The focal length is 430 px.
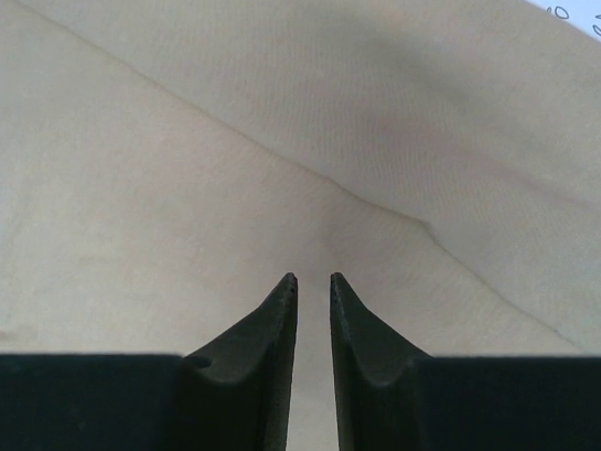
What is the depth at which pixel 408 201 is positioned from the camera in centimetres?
17.1

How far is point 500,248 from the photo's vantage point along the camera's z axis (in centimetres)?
16.7

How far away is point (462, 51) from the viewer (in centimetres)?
15.2

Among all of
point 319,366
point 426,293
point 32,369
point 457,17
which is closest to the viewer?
point 32,369

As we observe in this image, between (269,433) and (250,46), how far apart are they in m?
0.145

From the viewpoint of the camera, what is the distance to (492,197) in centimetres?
16.3

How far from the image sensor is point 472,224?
0.167 meters

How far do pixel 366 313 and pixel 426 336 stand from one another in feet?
0.300

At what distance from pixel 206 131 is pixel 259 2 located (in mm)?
54

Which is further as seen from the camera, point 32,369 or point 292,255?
point 292,255

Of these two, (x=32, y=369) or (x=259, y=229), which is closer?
(x=32, y=369)

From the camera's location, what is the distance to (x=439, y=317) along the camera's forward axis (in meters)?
0.180

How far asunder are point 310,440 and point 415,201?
0.421ft

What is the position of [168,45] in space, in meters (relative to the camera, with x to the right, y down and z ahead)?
(-0.054, -0.073, 0.177)

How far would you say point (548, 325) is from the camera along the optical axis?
170 mm

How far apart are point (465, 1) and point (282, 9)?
0.066 meters

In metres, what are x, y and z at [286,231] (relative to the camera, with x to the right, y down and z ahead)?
(-0.006, 0.002, 0.186)

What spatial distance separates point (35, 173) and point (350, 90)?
15.2 cm

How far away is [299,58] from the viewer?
0.166 metres

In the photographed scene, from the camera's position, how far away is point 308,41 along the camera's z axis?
0.164 m

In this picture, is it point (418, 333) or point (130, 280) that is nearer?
point (418, 333)

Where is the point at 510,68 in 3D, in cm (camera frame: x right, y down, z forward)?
(7.4, -5.6, 15.0)

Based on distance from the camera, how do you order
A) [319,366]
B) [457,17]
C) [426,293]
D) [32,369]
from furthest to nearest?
[319,366] → [426,293] → [457,17] → [32,369]
